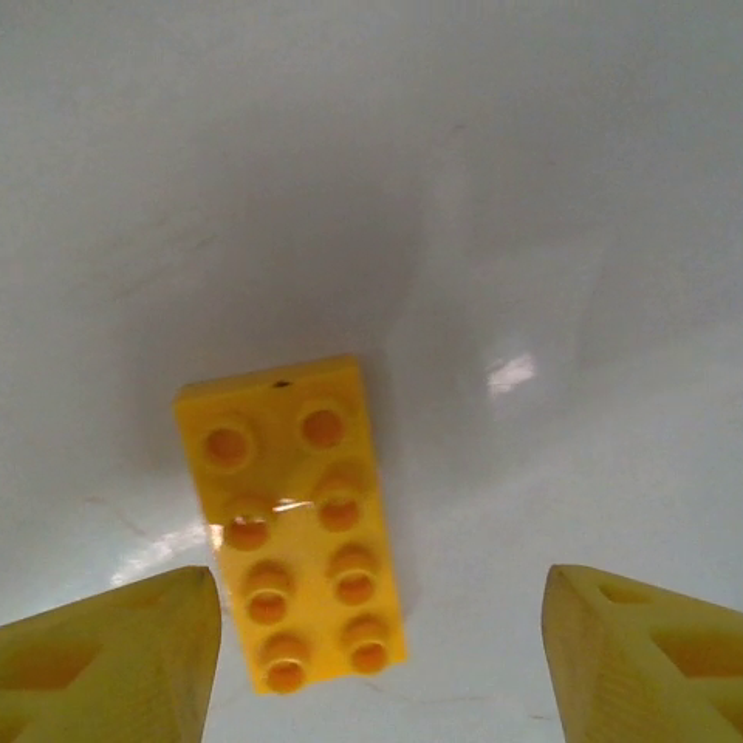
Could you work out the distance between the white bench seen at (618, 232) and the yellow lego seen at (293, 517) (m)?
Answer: 0.078 m
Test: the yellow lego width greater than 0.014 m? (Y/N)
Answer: Y
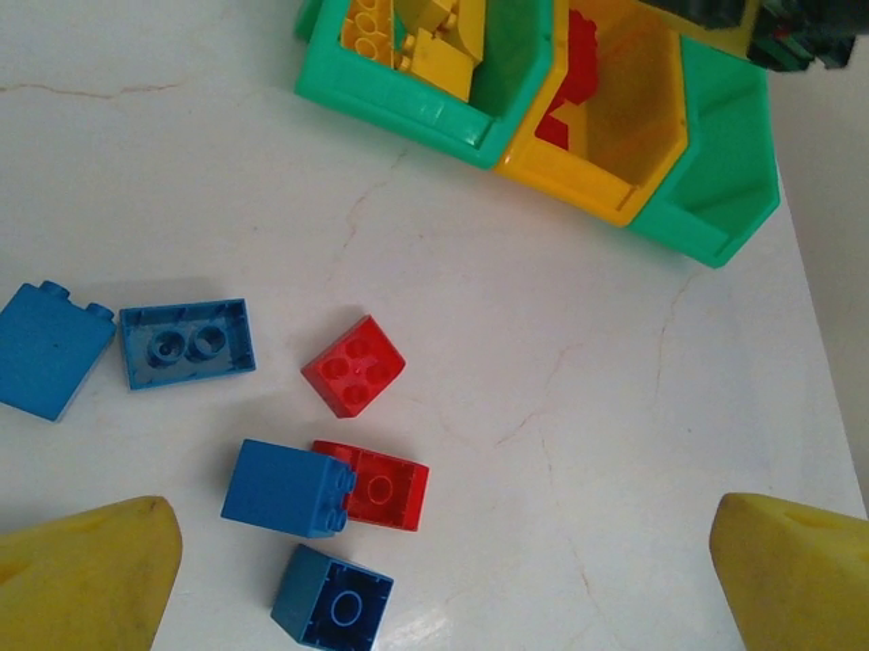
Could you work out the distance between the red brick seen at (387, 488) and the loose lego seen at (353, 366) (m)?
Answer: 0.060 m
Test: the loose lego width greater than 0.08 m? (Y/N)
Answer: N
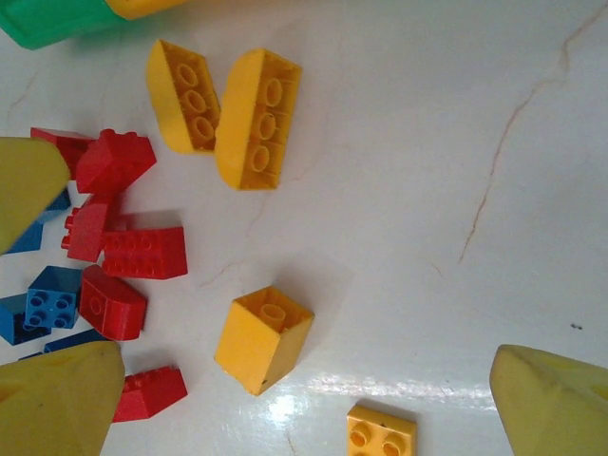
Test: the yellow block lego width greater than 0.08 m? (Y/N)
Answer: N
